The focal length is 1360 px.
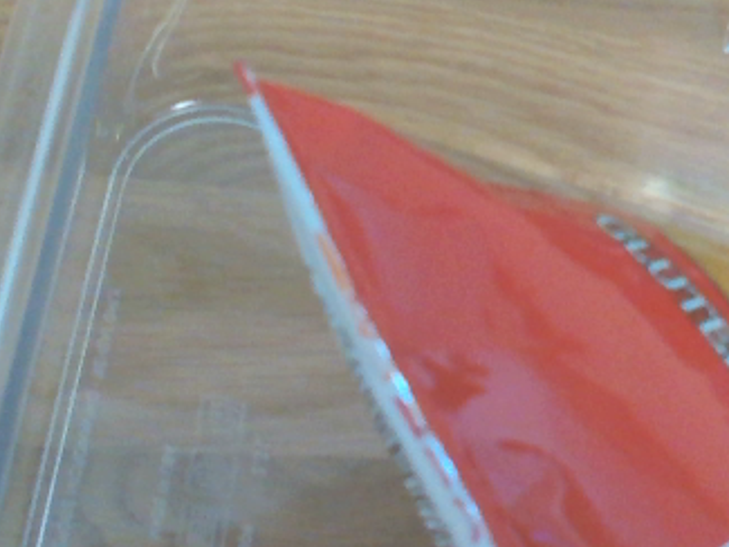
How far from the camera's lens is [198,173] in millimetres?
245

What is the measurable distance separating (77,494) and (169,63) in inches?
3.15

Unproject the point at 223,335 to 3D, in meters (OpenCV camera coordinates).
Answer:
(-0.025, 0.011, 0.237)

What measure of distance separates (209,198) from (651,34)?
4.38 inches

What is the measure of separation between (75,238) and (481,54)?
95 mm

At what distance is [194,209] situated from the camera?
24.2 cm

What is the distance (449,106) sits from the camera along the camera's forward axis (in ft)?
0.889

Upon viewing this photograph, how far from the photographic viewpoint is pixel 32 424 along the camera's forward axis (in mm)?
220

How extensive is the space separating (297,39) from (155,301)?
6.1 centimetres

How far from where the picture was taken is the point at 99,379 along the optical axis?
227 millimetres

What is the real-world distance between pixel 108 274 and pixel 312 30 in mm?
66

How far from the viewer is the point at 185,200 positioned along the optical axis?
0.242 m

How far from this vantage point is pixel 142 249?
23.6cm

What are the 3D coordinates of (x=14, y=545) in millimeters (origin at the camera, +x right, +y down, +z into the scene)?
(-53, 42, 212)

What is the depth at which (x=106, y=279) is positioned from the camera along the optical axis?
0.232 m

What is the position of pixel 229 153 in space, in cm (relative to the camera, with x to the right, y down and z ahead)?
(-2.5, -2.2, 24.9)

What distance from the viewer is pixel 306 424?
23.8 cm
